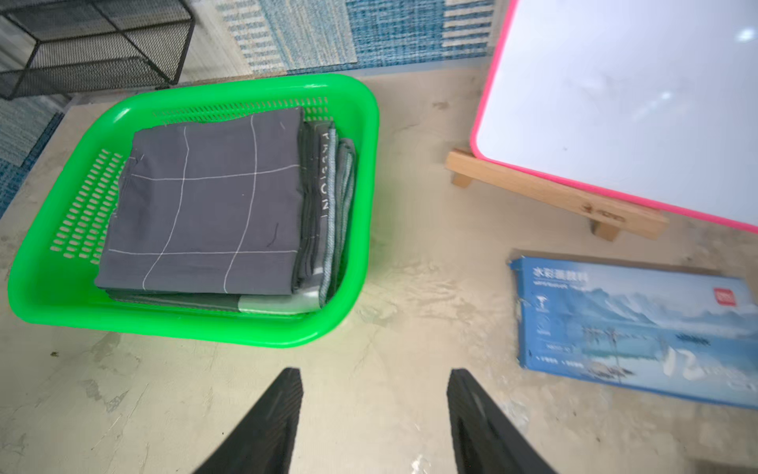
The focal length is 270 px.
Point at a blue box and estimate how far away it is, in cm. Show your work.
Position in the image: (659, 331)
Endpoints: (628, 387), (641, 268)
Size in the image = √((641 - 628)² + (387 - 268)²) = 120 px
Actual size ≈ 10.1 cm
Depth = focal length · actual size / size in the image = 270 · 10.1 / 120 = 22.7 cm
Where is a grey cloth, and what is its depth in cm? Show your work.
Position in the image: (203, 228)
Endpoints: (198, 292), (202, 123)
Size in the image = √((202 - 198)² + (292 - 123)²) = 169 px
Actual size ≈ 19.4 cm
Depth = focal length · actual size / size in the image = 270 · 19.4 / 169 = 31.0 cm
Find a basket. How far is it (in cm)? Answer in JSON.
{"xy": [80, 213], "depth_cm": 31.9}
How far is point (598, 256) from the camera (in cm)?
27.8
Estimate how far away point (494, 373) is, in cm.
25.6
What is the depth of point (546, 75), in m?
0.213
